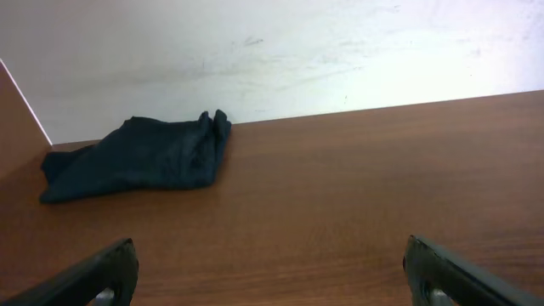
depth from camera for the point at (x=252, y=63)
582 millimeters.
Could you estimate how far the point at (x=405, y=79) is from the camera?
593 millimeters.
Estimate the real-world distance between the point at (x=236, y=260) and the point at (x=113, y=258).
249 millimeters.
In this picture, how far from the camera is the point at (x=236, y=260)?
313 millimeters.
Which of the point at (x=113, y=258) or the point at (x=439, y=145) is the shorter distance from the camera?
The point at (x=113, y=258).
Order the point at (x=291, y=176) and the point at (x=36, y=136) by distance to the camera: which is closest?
The point at (x=291, y=176).
